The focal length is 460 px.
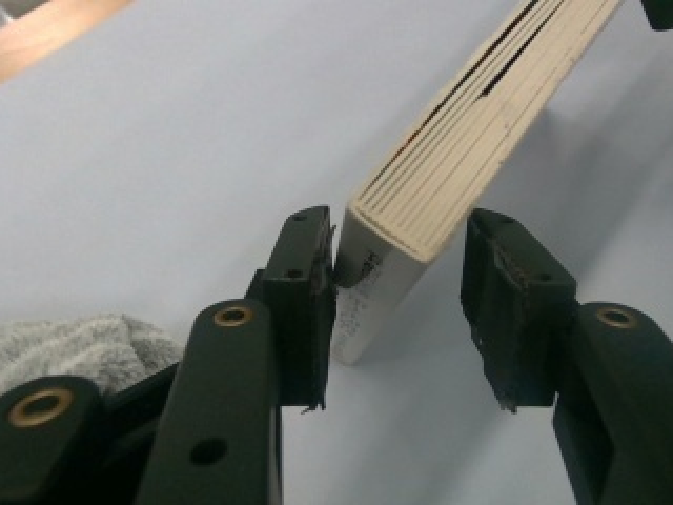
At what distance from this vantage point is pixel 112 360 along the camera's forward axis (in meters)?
0.146

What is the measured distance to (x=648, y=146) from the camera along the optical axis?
0.220 m

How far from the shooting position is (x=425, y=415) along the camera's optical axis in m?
0.173

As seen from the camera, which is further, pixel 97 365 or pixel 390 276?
pixel 97 365

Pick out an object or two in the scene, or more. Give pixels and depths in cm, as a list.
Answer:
- book [472, 137]: 9.8 cm
- grey knitted cloth [19, 362]: 14.7 cm

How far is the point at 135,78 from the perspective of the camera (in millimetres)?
286

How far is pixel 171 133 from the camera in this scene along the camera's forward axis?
259 mm

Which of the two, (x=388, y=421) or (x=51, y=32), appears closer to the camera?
(x=388, y=421)

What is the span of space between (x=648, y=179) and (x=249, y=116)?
0.692 ft

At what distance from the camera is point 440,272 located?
7.91 inches

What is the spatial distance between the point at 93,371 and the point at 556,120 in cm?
23.6

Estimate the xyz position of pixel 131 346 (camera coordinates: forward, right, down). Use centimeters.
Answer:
(16.5, -7.2, 3.3)

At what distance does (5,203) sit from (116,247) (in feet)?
0.241

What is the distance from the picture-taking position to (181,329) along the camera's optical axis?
0.663 ft

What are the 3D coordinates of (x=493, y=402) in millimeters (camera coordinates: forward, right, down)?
(172, 61, 58)

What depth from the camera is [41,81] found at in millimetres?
294

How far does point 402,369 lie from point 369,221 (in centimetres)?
11.0

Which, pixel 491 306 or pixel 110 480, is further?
pixel 491 306
